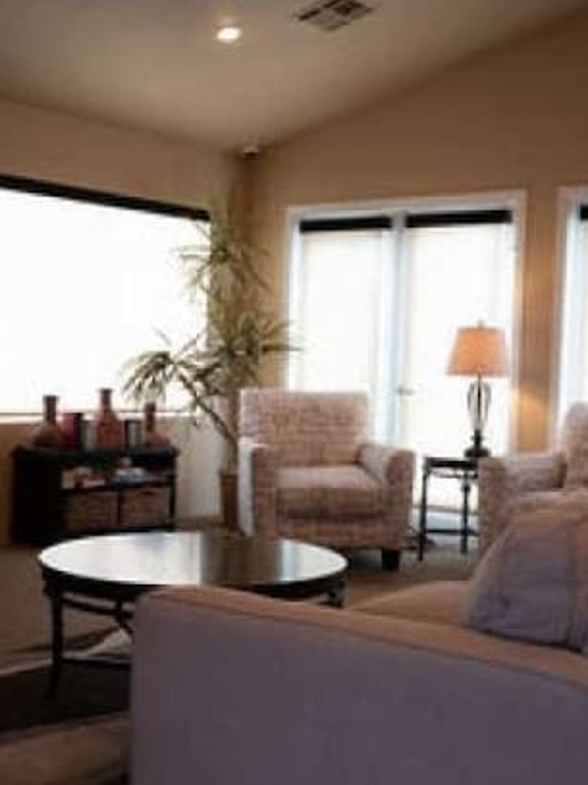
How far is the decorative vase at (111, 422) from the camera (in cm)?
629.3
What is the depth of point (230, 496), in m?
6.41
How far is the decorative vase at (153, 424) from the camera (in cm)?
660.9
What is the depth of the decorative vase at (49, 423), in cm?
612.1
